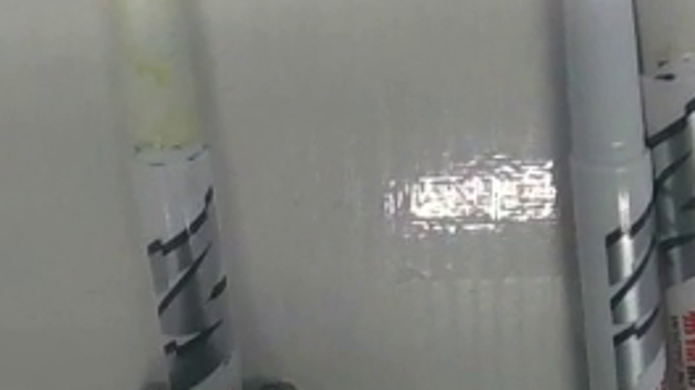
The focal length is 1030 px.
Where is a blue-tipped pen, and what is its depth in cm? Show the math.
Position in the image: (604, 198)
Edge pixels: (576, 240), (657, 233)
Span in pixels = √((657 - 576)² + (240 - 233)²) = 81 px
Physical span ≈ 1.0 cm
Distance = focal length × physical span / span in pixels = 1030 × 1.0 / 81 = 12.7 cm
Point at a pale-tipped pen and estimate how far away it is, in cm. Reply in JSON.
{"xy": [688, 159], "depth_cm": 13.0}
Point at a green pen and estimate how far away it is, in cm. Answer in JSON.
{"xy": [167, 159], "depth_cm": 12.7}
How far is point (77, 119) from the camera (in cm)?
13.2
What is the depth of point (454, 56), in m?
0.128
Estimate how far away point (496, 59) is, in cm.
12.9
